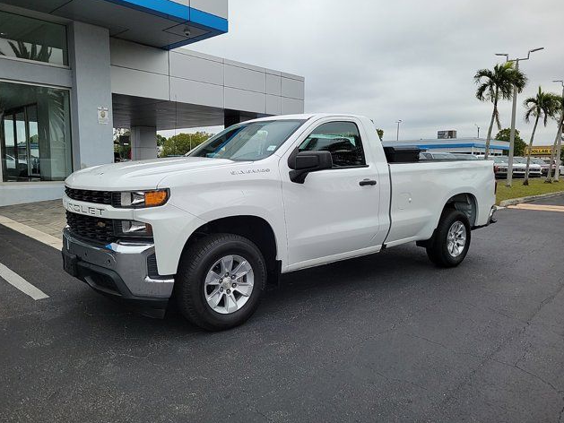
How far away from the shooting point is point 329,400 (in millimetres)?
2954

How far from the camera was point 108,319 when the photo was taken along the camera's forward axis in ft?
14.0

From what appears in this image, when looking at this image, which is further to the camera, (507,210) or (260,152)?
(507,210)

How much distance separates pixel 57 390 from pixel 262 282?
1.85 meters

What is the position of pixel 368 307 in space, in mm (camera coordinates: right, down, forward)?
(909, 1007, 4693)

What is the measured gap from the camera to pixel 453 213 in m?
6.31

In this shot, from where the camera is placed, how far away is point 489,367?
3423 mm

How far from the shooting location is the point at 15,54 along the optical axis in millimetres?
11990

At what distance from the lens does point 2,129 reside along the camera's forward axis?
12.3m

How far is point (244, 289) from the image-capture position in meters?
4.11

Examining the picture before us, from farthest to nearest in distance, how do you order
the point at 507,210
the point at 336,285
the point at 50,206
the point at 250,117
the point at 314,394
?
1. the point at 250,117
2. the point at 507,210
3. the point at 50,206
4. the point at 336,285
5. the point at 314,394

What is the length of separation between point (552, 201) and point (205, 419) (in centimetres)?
1922

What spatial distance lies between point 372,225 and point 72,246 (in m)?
3.11

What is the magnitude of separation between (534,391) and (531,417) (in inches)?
14.4

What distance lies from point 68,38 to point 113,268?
11.6 metres

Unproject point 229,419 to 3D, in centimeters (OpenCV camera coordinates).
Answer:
(-32, 127, 273)

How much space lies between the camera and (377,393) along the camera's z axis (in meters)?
3.03

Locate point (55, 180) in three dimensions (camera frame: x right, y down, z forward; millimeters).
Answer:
(-6713, -916, 13317)

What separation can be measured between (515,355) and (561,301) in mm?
1861

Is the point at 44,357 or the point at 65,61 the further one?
the point at 65,61

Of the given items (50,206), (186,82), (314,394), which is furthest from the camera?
(186,82)

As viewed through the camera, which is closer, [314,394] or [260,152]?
[314,394]

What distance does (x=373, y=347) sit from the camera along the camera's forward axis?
12.3ft
